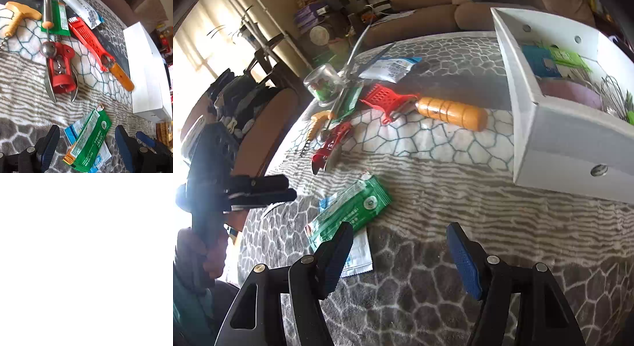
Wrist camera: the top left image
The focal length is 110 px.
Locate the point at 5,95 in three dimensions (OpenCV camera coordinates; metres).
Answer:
(-0.099, 0.008, 0.113)

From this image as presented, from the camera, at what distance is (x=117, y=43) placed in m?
0.384

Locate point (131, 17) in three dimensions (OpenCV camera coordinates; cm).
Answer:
(47.4, -74.6, 98.8)

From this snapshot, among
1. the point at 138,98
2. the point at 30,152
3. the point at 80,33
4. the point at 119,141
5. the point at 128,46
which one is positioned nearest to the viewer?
the point at 30,152

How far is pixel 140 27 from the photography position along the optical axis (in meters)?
0.409

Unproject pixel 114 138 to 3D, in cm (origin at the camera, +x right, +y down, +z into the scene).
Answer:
(6.4, 11.6, 23.3)

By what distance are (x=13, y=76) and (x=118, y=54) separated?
32.5 cm

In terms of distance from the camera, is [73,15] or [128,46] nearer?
[73,15]

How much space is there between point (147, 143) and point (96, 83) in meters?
0.199

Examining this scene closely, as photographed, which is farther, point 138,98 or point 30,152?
point 138,98

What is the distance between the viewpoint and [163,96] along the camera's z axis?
52.2cm

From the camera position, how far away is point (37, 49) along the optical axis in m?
0.162

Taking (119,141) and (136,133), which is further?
(136,133)

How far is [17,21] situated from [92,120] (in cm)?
21.0

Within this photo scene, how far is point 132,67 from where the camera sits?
0.387 m

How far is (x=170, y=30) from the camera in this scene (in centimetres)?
159.0

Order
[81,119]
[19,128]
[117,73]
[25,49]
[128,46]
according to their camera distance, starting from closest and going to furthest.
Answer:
1. [19,128]
2. [25,49]
3. [81,119]
4. [117,73]
5. [128,46]

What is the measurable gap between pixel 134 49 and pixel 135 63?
67 mm

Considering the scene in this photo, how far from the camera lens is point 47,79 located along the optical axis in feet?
0.483

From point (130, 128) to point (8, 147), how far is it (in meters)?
0.308

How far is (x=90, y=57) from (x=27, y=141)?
204 mm

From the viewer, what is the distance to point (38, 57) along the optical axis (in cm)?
16.0

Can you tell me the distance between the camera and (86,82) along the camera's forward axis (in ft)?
0.716
